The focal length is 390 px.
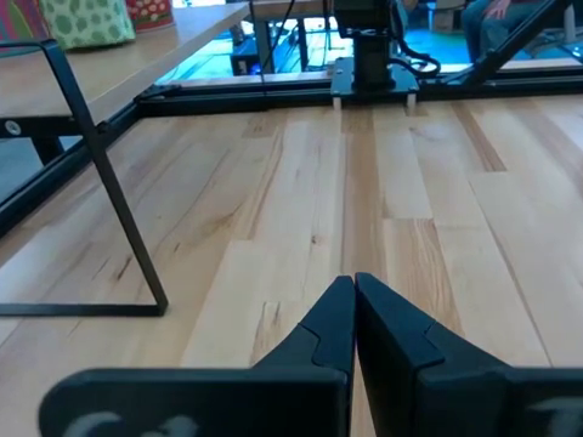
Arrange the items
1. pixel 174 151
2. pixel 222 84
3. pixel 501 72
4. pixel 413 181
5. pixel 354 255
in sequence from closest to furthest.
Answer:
pixel 354 255
pixel 413 181
pixel 174 151
pixel 501 72
pixel 222 84

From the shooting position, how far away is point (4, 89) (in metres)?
0.26

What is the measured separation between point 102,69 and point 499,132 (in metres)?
0.43

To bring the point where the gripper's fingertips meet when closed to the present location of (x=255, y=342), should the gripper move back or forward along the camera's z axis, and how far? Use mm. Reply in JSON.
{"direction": "forward", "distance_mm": 150}

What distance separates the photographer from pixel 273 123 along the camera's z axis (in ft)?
1.85

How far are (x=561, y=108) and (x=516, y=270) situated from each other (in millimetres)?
355

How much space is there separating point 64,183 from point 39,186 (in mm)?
28

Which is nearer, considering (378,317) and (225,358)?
(378,317)

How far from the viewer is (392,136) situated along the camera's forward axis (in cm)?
49.2

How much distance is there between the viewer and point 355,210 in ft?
1.21

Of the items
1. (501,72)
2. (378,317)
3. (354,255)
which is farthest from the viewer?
(501,72)

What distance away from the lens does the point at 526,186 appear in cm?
37.3

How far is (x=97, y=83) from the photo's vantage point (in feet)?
0.81

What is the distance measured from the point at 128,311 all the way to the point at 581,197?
0.40 m

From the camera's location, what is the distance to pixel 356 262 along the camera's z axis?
1.018ft

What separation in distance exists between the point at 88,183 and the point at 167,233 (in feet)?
0.55

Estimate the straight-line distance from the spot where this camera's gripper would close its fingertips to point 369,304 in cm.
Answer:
2.4

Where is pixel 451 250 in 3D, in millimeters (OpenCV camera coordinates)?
(129, 26, 310)

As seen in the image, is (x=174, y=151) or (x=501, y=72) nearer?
(x=174, y=151)

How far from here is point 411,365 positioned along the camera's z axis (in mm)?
59

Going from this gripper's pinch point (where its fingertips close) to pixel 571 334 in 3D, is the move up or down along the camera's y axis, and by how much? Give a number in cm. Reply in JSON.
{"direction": "down", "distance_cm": 5.3}

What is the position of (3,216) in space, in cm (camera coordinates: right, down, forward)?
(-28.7, -0.2, 40.7)

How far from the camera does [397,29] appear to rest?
0.52m

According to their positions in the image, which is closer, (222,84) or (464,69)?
(464,69)

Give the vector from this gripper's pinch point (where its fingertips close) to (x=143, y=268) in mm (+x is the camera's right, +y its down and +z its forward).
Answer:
(-113, 13, 154)

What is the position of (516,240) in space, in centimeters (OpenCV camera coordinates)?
(18.5, 1.8, 31.1)

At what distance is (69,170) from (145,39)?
0.22 metres
